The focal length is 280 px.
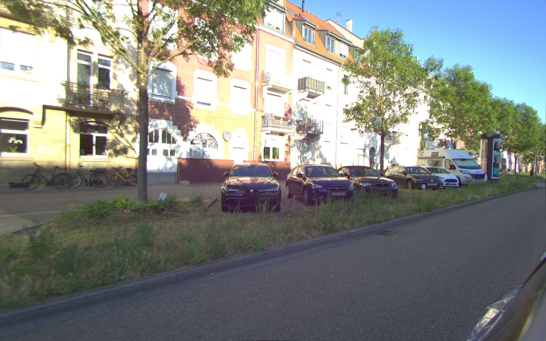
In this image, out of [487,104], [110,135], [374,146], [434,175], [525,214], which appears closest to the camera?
[525,214]

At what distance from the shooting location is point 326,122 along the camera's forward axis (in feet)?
87.0

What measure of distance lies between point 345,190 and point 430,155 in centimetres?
1712

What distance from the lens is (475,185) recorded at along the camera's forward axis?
16665 mm

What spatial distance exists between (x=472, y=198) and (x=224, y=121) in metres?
14.5

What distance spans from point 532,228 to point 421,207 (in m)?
2.67

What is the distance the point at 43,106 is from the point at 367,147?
2776 cm

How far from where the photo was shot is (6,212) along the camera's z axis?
7898 mm

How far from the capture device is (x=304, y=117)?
967 inches

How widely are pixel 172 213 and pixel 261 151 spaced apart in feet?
47.6

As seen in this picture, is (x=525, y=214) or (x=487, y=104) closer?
(x=525, y=214)

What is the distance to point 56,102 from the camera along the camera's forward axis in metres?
12.8

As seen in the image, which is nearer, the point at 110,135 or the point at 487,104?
the point at 110,135

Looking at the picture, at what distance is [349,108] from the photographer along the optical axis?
1719cm

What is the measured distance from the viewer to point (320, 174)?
34.0ft

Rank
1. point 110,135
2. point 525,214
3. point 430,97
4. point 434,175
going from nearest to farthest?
point 525,214 < point 110,135 < point 434,175 < point 430,97

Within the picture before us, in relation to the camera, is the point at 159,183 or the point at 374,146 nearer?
the point at 159,183

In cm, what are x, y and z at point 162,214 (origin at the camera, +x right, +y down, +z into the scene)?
(-261, 110, 686)

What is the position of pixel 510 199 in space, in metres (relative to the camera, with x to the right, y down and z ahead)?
(11.48, 1.47, 13.44)

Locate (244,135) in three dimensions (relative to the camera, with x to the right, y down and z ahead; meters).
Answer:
(-1.81, -2.19, 20.31)

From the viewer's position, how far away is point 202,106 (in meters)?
18.1

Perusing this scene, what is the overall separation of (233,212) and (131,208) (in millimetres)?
2626

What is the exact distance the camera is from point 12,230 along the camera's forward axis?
17.5 feet
